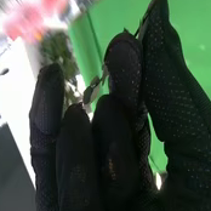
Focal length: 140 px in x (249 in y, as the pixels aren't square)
nearer of point (0, 136) and point (93, 68) = point (0, 136)
range to point (201, 12) = 99 centimetres
camera depth of point (9, 205) = 64 centimetres
point (89, 18) depth (from camera) = 132 centimetres
more distant: point (65, 54) or point (135, 24) = point (65, 54)
distance between point (9, 205) and point (0, 136) = 19 centimetres
distance between point (201, 12) and point (93, 68) = 91 centimetres
